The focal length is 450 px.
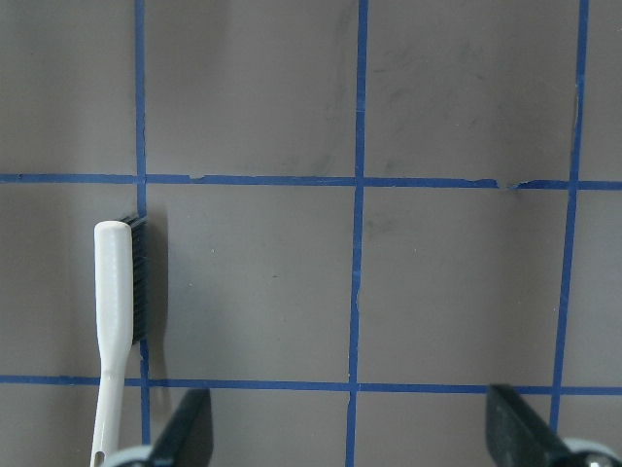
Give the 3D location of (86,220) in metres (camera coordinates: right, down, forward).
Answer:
(-0.262, -0.011, 0.511)

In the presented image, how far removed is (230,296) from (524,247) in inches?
13.31

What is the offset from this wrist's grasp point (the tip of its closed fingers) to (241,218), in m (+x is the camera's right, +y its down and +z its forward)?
(-0.096, -0.074, 0.348)

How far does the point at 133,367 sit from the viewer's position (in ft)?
1.734

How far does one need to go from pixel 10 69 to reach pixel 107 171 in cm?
15.2

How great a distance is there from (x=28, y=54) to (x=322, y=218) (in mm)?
369

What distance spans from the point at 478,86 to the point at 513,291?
23.3 cm

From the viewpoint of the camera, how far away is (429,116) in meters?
0.493

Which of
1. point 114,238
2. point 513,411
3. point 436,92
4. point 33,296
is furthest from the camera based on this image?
point 33,296

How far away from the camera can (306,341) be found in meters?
0.522

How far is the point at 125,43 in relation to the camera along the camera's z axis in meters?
0.487

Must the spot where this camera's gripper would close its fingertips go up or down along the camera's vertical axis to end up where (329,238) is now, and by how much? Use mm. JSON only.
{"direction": "up", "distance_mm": 50}

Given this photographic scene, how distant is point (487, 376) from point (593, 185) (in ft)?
0.808

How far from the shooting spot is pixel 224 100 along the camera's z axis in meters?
0.494

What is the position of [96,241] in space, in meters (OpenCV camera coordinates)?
(-0.225, 0.012, 0.460)

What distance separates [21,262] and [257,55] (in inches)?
14.11

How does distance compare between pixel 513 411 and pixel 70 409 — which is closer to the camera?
pixel 513 411

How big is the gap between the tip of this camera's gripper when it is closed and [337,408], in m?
0.400

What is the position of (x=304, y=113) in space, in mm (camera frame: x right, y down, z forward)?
(-13, -129, 495)

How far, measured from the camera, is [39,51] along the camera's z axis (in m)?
0.489

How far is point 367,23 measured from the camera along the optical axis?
48.4 centimetres

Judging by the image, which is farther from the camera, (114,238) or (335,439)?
(335,439)

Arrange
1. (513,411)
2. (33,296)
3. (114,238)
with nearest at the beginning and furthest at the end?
(513,411), (114,238), (33,296)

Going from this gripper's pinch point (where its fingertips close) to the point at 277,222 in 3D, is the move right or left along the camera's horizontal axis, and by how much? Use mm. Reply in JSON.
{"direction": "left", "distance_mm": 55}

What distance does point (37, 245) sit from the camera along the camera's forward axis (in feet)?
1.690

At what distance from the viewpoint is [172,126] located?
0.498 meters

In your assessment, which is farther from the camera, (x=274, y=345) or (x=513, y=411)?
(x=274, y=345)
